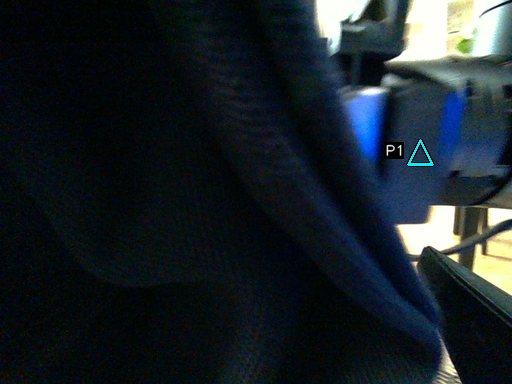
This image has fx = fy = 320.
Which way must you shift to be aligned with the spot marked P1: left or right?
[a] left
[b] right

b

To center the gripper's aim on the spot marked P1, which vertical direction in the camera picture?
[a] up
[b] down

a

